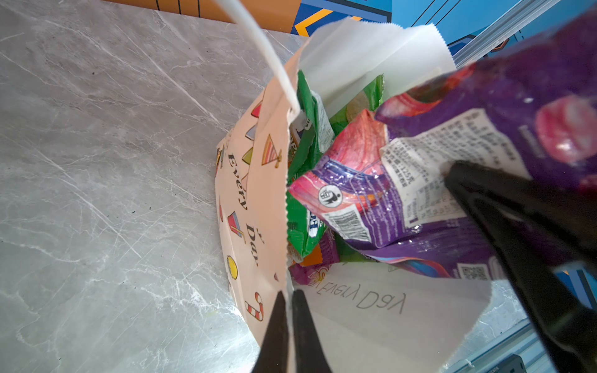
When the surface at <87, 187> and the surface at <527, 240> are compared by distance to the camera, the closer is the surface at <527, 240>.
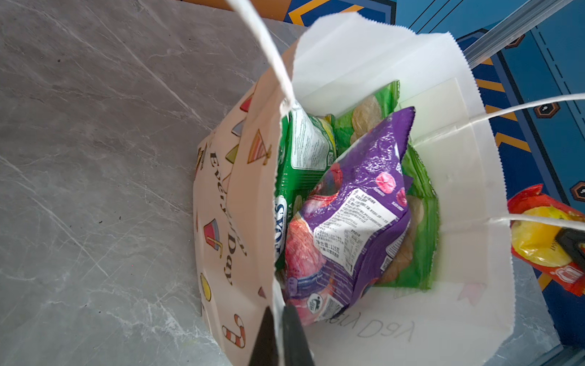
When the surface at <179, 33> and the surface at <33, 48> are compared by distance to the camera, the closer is the surface at <33, 48>.
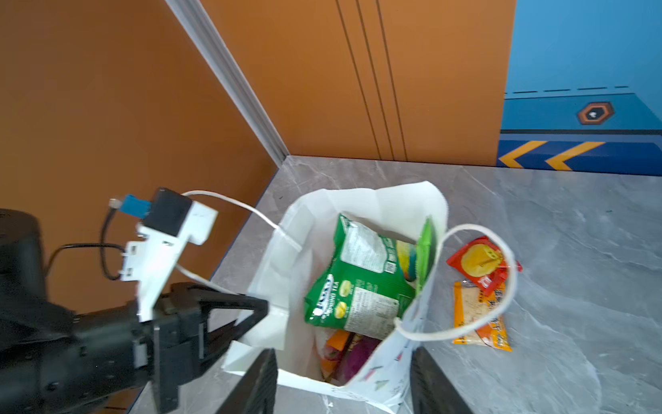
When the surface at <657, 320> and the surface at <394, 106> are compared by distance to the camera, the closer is the surface at <657, 320>.
